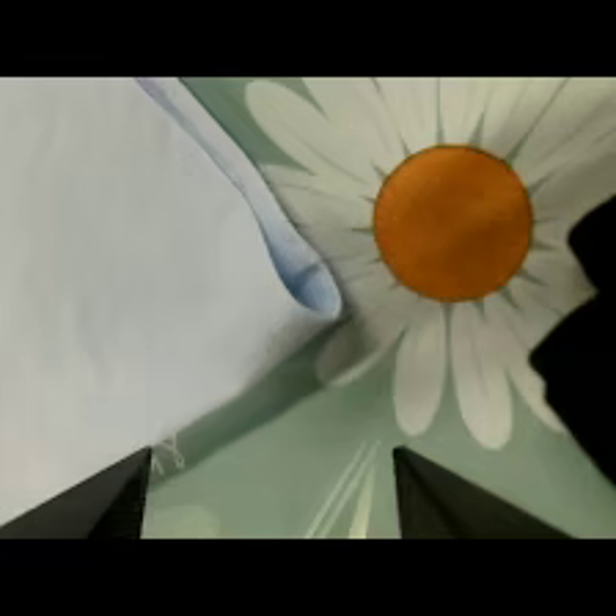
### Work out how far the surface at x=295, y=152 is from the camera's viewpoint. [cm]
17.7 cm

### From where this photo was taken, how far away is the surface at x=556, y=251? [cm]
15.7 cm

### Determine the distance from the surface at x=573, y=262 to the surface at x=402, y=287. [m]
0.044 m

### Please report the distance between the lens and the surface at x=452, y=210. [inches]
6.4 in

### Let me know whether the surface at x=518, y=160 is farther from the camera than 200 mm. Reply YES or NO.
NO

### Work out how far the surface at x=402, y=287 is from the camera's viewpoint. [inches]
7.1 in

